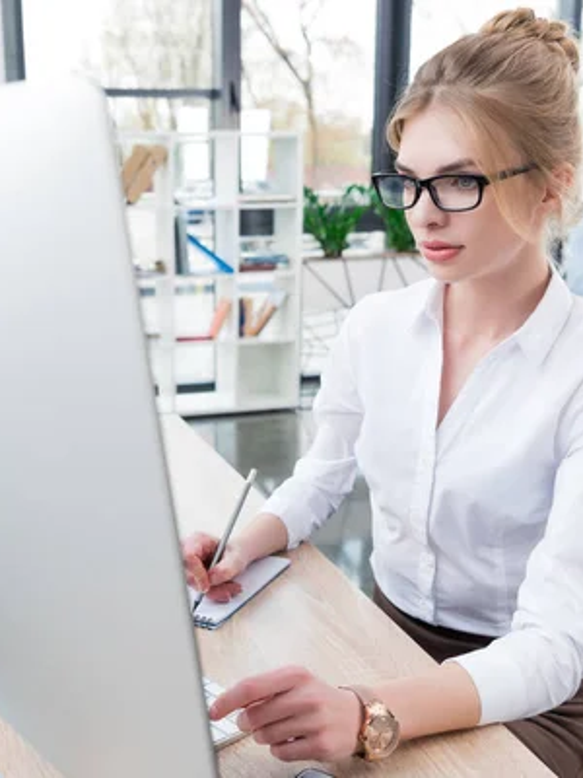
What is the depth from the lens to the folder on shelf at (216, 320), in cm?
457.4
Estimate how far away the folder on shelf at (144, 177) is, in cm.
412.1
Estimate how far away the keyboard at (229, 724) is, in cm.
81.4
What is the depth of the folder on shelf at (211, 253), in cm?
451.6
